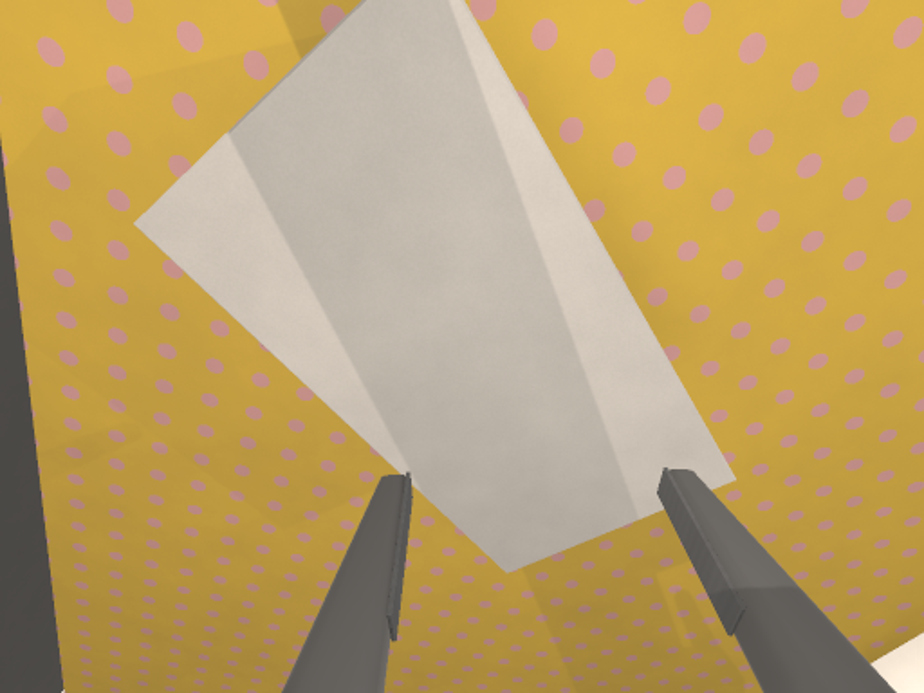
Tell me how much farther the gripper must advance to line up with the box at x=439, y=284. I need it in mm. Roughly is fine. Answer in a sentence.
=> Looking down the gripper's axis, the fingertips are behind the box by 51 mm.
Compute the displacement from the fingertips to point x=760, y=42 in the end-effector frame. I need it in mm. Roughly is fine. Answer in a sentence.
=> In the tool frame, point x=760, y=42 is offset from the fingertips by 108 mm right, 104 mm up and 144 mm forward.
Would the gripper still be short of point x=461, y=408 after advancing 34 mm in the direction it points?
=> yes
Should the TCP slide left or right to align with the box? Tell me briefly.
=> The box lies to the gripper's left.
sideways offset point x=461, y=408 vs gripper
I need it in mm. Roughly is fine. Answer in a sentence.
=> The side offset from the fingertips to point x=461, y=408 works out to 19 mm left.
What's the horizontal offset of point x=208, y=273 from the tool tip in this view in mm? Roughly is fine. Answer in a sentence.
=> The lateral offset of point x=208, y=273 from the gripper fingertips is 98 mm left.
How far is the box displaced vertically from the end effector's aim, in the end effector frame in mm? Roughly is fine. Answer in a sentence.
=> The gripper's vertical error to the box, expressed in its own frame, is 33 mm up.
How far is it, along the gripper's heading, from the fingertips to point x=208, y=273 in mm? Roughly is fine. Answer in a sentence.
=> The forward distance from the fingertips along the gripper's axis to point x=208, y=273 is 53 mm.
